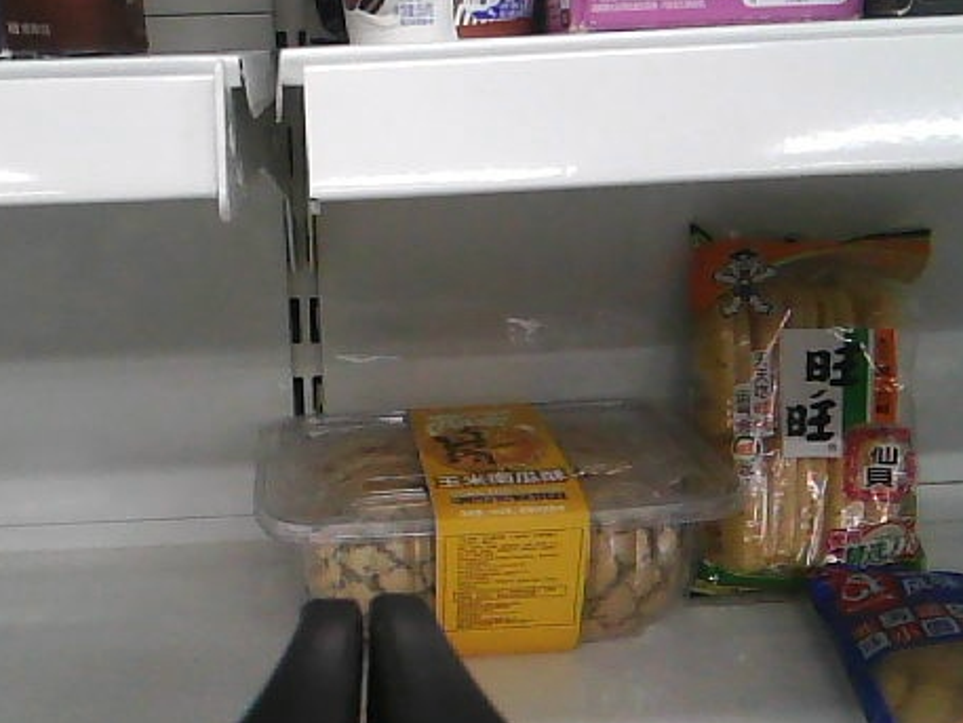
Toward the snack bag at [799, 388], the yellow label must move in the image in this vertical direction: up.
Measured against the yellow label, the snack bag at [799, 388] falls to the right in the image.
